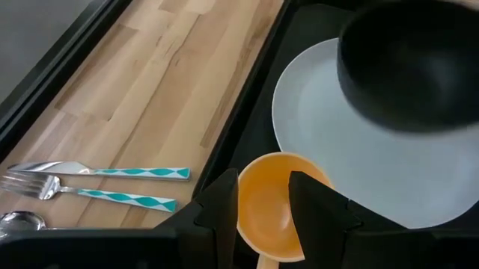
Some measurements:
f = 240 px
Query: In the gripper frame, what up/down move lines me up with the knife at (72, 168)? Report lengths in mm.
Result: Down by 85 millimeters
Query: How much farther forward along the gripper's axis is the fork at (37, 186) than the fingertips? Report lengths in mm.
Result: 155 millimeters
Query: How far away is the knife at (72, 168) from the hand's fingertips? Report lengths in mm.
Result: 294 millimeters
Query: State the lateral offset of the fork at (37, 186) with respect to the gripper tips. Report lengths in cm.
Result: Left by 25.9 centimeters
